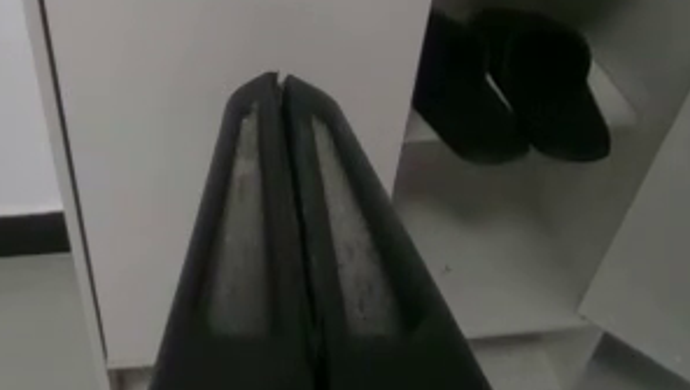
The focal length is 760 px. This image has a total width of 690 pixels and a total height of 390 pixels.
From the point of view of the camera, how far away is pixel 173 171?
0.488 metres

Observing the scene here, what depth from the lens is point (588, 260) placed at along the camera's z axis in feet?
2.398

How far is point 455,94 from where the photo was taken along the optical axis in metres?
0.620

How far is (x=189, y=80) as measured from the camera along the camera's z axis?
1.442ft

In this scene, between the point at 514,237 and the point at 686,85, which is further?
the point at 514,237

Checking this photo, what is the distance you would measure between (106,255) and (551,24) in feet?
1.316

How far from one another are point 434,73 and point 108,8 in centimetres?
31.0

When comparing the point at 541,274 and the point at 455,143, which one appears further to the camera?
the point at 541,274

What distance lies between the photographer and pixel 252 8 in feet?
1.362

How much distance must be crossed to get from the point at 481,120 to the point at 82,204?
0.303 m

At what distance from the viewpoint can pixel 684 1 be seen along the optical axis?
0.564 metres

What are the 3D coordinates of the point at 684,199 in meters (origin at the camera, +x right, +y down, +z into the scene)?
(0.238, 0.001, 0.599)

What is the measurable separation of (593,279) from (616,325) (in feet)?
0.150

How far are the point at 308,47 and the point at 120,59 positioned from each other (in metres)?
0.109

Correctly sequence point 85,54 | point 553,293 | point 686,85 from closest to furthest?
1. point 85,54
2. point 686,85
3. point 553,293

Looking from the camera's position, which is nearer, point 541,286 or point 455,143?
point 455,143

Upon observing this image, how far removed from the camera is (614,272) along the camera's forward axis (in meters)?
0.673

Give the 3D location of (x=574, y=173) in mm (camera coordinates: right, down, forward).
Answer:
(202, -21, 737)

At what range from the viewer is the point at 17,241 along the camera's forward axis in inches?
32.30

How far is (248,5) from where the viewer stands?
0.413 m

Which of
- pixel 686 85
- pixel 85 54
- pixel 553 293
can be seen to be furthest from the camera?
pixel 553 293

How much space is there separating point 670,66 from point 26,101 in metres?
0.545

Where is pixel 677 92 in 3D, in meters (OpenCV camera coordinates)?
(0.229, -0.074, 0.581)
